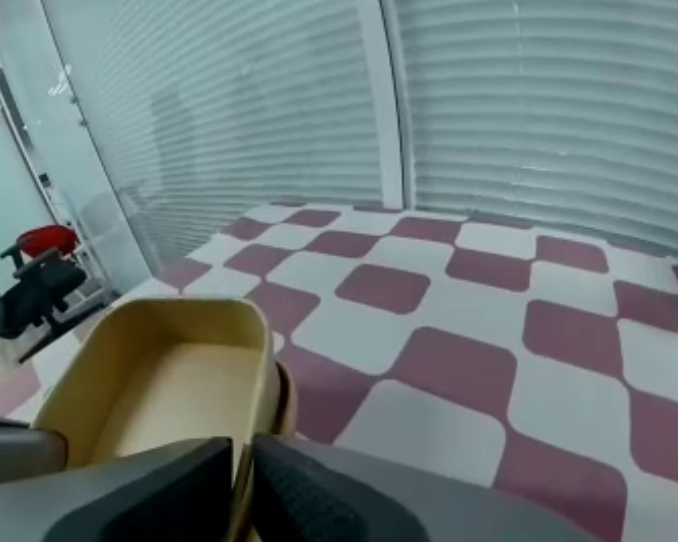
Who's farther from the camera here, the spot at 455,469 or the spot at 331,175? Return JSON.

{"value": "spot at 331,175"}

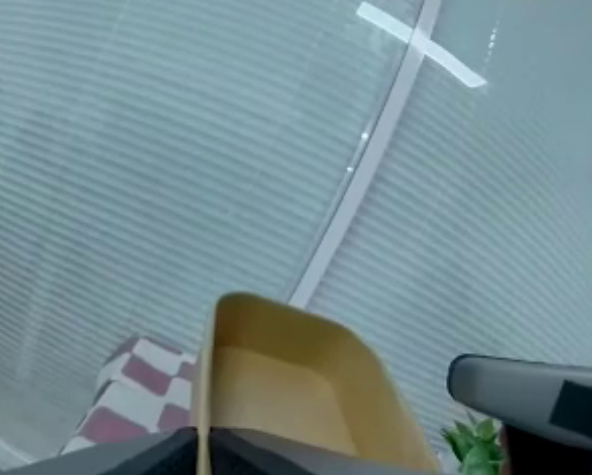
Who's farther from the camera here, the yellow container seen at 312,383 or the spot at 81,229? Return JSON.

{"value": "spot at 81,229"}

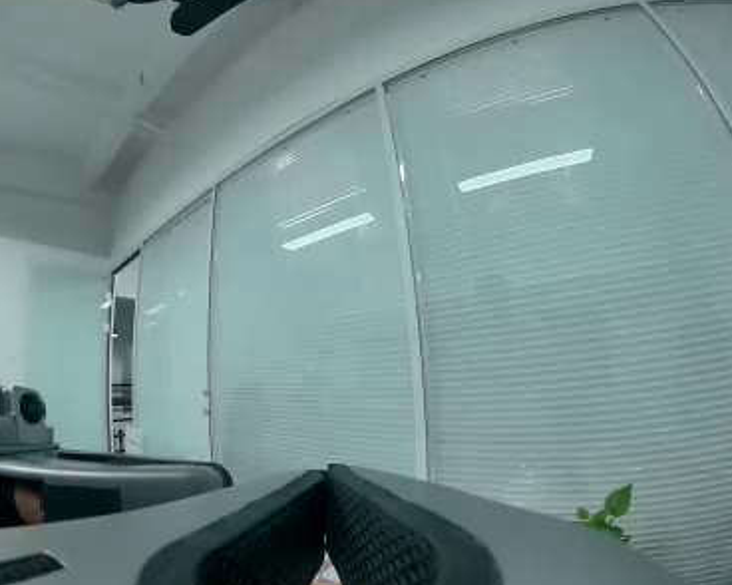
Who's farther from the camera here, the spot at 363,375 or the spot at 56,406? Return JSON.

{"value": "spot at 56,406"}

